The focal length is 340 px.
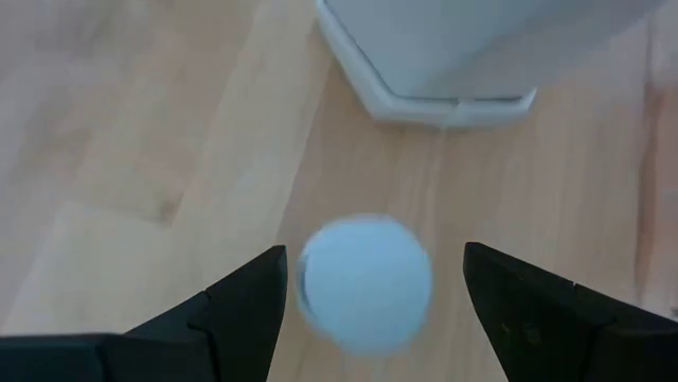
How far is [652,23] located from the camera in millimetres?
224

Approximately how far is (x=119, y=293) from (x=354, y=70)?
0.15 metres

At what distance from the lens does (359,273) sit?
9.0 centimetres

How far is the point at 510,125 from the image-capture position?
19.2cm

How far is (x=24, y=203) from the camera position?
14.8 cm

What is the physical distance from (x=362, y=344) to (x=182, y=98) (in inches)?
5.71

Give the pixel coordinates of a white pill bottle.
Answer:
(364, 285)

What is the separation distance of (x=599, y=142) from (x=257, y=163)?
7.64 inches

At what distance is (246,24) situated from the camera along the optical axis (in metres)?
0.18

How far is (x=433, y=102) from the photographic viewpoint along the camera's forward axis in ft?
0.52

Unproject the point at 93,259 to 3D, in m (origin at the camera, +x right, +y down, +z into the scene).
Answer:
(-0.108, 0.028, 0.147)

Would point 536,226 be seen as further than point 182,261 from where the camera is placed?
Yes

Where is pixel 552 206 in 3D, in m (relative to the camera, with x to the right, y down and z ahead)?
(0.114, 0.006, 0.184)

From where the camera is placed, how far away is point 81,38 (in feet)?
0.55

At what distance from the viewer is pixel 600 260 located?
181mm

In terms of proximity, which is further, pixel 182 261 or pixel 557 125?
pixel 557 125

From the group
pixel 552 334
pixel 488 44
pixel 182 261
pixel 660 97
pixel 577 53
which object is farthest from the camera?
pixel 660 97

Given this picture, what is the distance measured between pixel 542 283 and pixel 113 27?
0.701 feet
